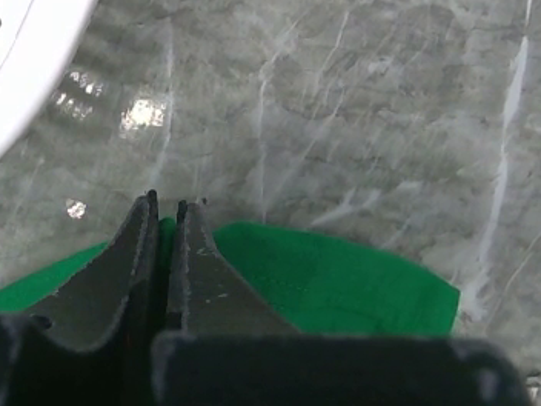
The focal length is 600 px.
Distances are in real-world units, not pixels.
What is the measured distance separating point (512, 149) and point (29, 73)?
17.7 cm

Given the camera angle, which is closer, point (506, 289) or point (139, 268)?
point (139, 268)

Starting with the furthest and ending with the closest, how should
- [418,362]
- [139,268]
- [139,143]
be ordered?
[139,143] > [139,268] > [418,362]

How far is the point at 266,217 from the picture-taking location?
217 mm

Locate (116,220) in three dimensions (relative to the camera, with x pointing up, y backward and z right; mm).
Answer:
(-6, -209, -55)

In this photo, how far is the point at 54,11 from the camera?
0.12 m

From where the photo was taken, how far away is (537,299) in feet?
0.77

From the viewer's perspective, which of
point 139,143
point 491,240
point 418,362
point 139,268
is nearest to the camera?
point 418,362

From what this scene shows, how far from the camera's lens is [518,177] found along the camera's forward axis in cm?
23.0

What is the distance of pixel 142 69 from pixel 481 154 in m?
0.13

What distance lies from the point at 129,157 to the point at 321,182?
0.226 feet

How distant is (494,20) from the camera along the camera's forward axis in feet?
0.73

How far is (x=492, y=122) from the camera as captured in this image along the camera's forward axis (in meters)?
0.23

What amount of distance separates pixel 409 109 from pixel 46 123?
0.13 metres

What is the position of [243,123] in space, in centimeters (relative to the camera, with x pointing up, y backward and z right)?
(2.8, -21.3, -1.0)

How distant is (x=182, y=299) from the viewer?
0.09 metres

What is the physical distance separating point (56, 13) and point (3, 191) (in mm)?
105

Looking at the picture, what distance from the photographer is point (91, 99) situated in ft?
0.67

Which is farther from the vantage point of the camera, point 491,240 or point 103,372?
point 491,240

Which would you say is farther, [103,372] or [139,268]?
[139,268]

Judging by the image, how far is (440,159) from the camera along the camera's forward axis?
8.86 inches

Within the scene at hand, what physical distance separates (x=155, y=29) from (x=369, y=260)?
0.11 metres

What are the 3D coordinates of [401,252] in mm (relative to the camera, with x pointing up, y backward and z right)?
(-17, -226, 47)
